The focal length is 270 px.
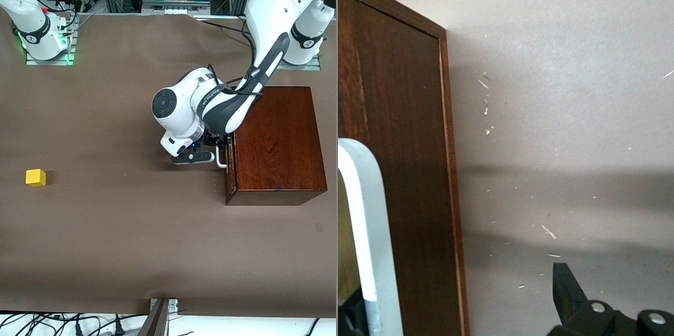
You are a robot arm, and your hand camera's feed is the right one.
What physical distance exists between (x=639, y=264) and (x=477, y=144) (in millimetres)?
168

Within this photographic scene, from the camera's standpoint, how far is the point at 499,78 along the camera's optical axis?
23.4 centimetres

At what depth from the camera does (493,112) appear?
241 millimetres

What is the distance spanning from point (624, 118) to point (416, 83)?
0.160 m

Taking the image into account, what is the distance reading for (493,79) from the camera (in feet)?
0.773

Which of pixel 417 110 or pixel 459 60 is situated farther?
pixel 459 60

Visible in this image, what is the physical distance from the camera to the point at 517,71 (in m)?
0.227

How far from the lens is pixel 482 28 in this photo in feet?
0.757

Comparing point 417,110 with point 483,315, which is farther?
point 483,315

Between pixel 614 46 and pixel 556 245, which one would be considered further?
pixel 556 245

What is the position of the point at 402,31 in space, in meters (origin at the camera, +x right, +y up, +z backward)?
(-0.075, 0.099, -0.192)

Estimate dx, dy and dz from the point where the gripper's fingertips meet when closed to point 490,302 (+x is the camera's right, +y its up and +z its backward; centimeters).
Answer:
(0.3, -7.5, -11.5)

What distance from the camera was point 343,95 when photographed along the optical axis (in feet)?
0.478

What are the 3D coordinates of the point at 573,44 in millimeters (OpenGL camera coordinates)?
(51, 94, -209)

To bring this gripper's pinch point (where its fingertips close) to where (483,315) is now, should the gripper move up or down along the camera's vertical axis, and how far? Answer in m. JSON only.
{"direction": "down", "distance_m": 0.092}

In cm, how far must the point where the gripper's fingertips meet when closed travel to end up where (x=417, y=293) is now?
7.9

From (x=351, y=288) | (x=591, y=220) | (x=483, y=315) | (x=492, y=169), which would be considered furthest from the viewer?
(x=483, y=315)

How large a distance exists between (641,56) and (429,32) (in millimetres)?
164

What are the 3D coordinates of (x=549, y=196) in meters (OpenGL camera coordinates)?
(0.037, -0.025, -0.237)

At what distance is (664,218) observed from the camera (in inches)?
8.23

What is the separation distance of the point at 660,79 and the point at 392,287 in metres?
0.212

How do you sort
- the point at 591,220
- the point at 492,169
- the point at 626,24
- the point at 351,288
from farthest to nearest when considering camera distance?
1. the point at 492,169
2. the point at 591,220
3. the point at 626,24
4. the point at 351,288

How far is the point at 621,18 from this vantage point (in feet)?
0.643

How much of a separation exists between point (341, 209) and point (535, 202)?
0.512 ft

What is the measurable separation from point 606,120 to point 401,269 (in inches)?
7.46

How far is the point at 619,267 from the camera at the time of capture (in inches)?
8.92

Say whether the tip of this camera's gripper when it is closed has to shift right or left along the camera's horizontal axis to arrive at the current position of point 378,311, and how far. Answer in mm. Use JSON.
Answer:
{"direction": "left", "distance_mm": 37}
